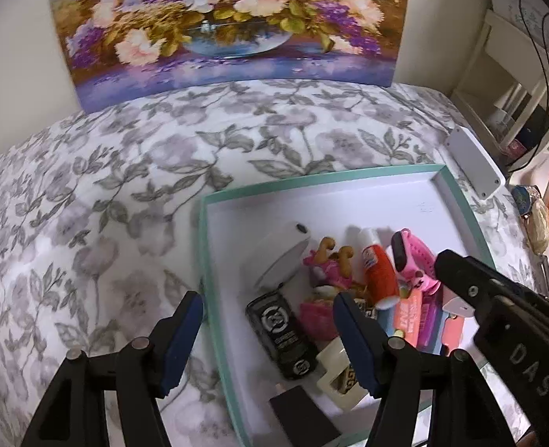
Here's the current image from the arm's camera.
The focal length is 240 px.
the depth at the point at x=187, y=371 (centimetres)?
16.5
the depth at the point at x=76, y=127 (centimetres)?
31.3
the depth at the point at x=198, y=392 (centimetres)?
15.7
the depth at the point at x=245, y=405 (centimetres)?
15.4
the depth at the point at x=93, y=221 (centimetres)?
22.6
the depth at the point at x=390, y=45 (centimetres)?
30.1
